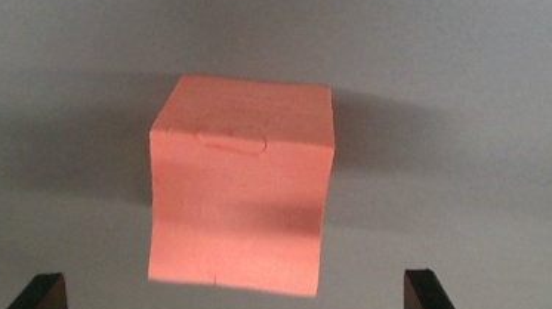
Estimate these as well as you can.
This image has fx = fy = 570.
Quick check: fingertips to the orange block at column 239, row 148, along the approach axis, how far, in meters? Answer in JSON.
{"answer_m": 0.028}

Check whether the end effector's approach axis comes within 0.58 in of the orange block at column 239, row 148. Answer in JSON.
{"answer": false}

